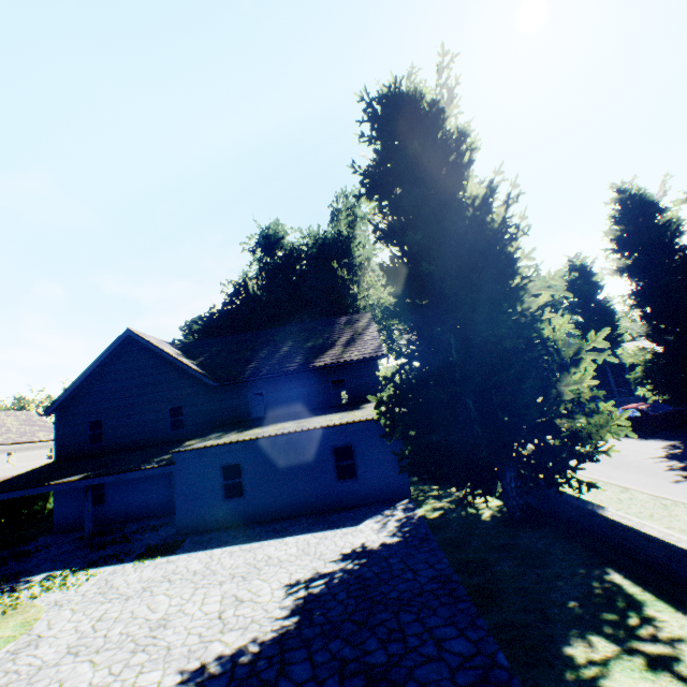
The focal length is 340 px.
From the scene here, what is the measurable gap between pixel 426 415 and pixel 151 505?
59.6ft

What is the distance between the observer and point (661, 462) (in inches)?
530

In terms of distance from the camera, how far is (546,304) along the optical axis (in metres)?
47.6

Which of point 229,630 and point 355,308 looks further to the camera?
point 355,308

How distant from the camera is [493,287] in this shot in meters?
11.0

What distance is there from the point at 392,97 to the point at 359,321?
15386 mm

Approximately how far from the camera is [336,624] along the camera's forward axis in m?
6.38

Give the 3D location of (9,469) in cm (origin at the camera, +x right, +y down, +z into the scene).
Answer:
(-3705, 1398, 3806)

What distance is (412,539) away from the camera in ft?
32.2

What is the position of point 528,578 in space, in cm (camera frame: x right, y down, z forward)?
(370, 468, 686)

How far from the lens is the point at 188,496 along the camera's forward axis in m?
15.1

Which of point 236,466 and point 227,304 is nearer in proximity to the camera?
point 236,466

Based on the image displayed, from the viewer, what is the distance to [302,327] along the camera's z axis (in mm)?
26109

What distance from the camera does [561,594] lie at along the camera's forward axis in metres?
6.16

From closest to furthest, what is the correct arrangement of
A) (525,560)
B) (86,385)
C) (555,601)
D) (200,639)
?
1. (555,601)
2. (200,639)
3. (525,560)
4. (86,385)

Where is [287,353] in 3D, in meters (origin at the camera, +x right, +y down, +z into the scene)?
(-3.73, 0.68, 22.75)

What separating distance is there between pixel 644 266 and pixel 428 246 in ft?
66.0

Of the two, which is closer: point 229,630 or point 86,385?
point 229,630

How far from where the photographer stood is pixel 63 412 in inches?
836

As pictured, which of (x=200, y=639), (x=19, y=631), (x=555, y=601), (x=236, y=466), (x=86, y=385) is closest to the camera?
(x=555, y=601)

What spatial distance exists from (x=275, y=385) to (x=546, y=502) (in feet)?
49.4

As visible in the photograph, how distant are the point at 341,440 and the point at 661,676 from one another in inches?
461

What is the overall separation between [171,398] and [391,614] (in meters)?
18.7
